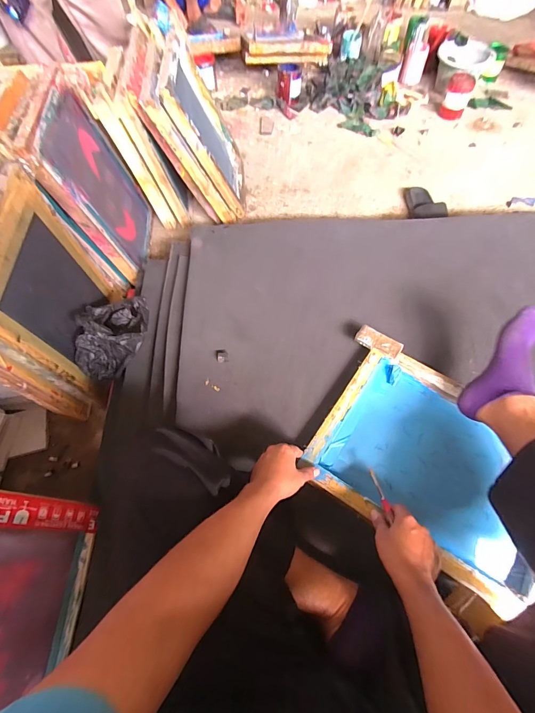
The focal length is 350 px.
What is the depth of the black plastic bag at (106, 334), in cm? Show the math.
Edge pixels: (112, 302), (112, 381)
Physical size: about 18.6 cm
Size in pixels = 381 - 302 = 79 px
Distance from the camera = focal length * physical size / size in pixels = 350 * 18.6 / 79 = 82.4 cm
